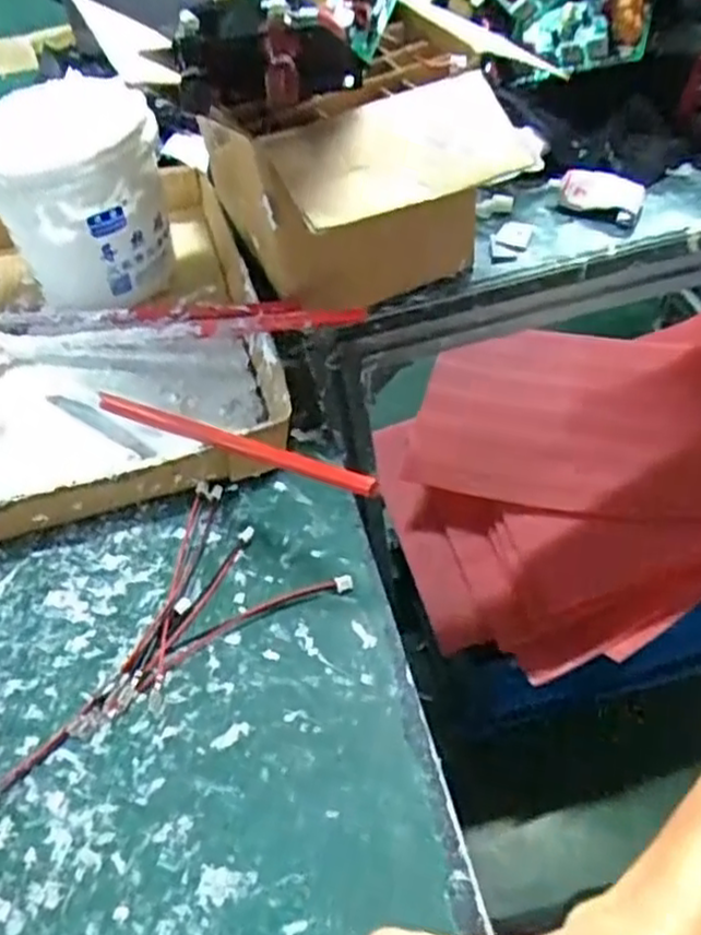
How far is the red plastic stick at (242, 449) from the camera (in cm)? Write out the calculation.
Edge pixels: (100, 400), (378, 490)
Real span ≈ 16.1 cm
Apparent span = sqrt((378 - 100)^2 + (490 - 400)^2) = 292 px
Focal length ≈ 780 px
Depth = focal length * real span / apparent span = 780 * 16.1 / 292 = 43.0 cm
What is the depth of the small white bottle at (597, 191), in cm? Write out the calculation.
Edge pixels: (560, 189), (645, 192)
Real span ≈ 6.2 cm
Apparent span = sqrt((645 - 560)^2 + (192 - 189)^2) = 85 px
Depth = focal length * real span / apparent span = 780 * 6.2 / 85 = 56.9 cm
